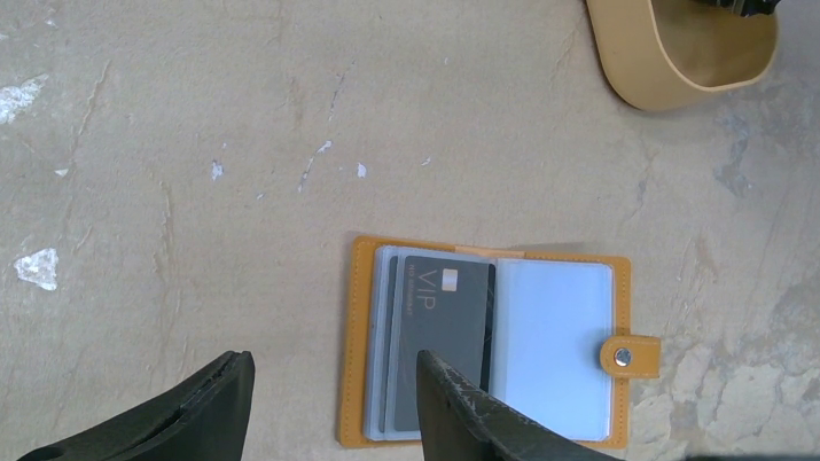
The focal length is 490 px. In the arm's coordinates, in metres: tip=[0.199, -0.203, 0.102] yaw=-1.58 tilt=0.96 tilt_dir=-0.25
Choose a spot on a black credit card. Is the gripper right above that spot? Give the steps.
Black credit card: at (446, 286)
Going straight down, the gripper lands at: (279, 348)
Error right in the image ~ 0.080 m
Error up in the image ~ 0.031 m
Image right, in the arm's axes = (cos(yaw), sin(yaw)) = (cos(-1.58), sin(-1.58)) = (-0.009, -1.000)
Image up, in the arm's axes = (-sin(yaw), cos(yaw)) = (1.000, -0.009)
Move = error right * image right + error up * image up = 0.080 * (-0.009, -1.000) + 0.031 * (1.000, -0.009) = (0.030, -0.080) m
New position = tip + move = (0.199, -0.203) + (0.030, -0.080) = (0.229, -0.283) m
Length of the move = sqrt(0.030**2 + (-0.080)**2) = 0.085 m
Lined up (within 0.02 m)? 0.085 >= 0.02, so no
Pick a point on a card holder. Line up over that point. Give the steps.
Card holder: at (625, 356)
Going straight down, the gripper lands at: (279, 348)
Error right in the image ~ 0.170 m
Error up in the image ~ -0.003 m
Image right, in the arm's axes = (cos(yaw), sin(yaw)) = (cos(-1.58), sin(-1.58)) = (-0.009, -1.000)
Image up, in the arm's axes = (-sin(yaw), cos(yaw)) = (1.000, -0.009)
Move = error right * image right + error up * image up = 0.170 * (-0.009, -1.000) + (-0.003) * (1.000, -0.009) = (-0.005, -0.170) m
New position = tip + move = (0.199, -0.203) + (-0.005, -0.170) = (0.194, -0.373) m
Length of the move = sqrt((-0.005)**2 + (-0.170)**2) = 0.170 m
Lined up before the move (within 0.02 m)? 0.170 >= 0.02, so no
